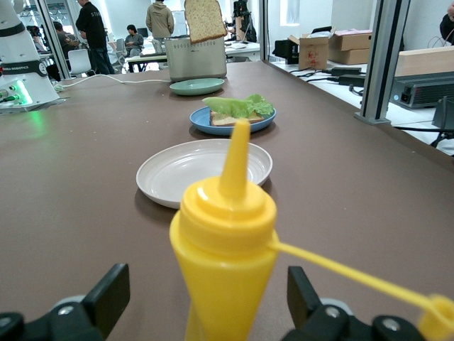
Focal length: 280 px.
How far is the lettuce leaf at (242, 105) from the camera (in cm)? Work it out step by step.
Real size ≈ 14.3 cm
Endpoints: (210, 108), (271, 104)
Size in the image = √((271 − 210)² + (108 − 104)²) = 61 px
Depth = focal length × real size / size in the image = 280 × 14.3 / 61 = 65.6 cm
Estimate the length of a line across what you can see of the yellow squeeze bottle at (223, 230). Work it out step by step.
Real size ≈ 4.5 cm
Endpoints: (170, 233), (274, 228)
Size in the image = √((274 − 170)² + (233 − 228)²) = 104 px
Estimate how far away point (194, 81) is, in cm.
106.1
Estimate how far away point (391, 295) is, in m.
0.219
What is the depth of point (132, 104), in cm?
89.2
